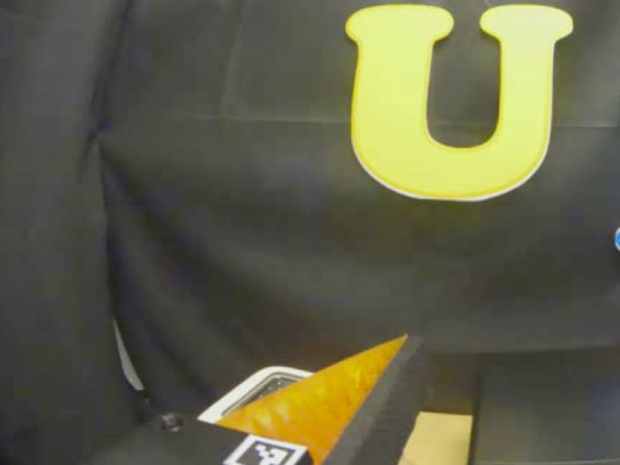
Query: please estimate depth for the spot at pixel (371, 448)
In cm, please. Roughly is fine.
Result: 10 centimetres
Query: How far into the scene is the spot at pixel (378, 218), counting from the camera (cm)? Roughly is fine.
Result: 68 centimetres
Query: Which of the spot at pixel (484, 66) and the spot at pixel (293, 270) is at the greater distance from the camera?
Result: the spot at pixel (293, 270)
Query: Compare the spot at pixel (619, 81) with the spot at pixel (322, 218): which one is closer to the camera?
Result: the spot at pixel (619, 81)
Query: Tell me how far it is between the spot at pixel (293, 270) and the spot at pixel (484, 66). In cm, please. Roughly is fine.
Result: 48 centimetres
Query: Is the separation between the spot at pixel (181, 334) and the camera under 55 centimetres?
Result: nope
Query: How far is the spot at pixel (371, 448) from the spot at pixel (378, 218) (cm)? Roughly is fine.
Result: 59 centimetres
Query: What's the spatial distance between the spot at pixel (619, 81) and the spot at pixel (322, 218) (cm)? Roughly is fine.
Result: 52 centimetres
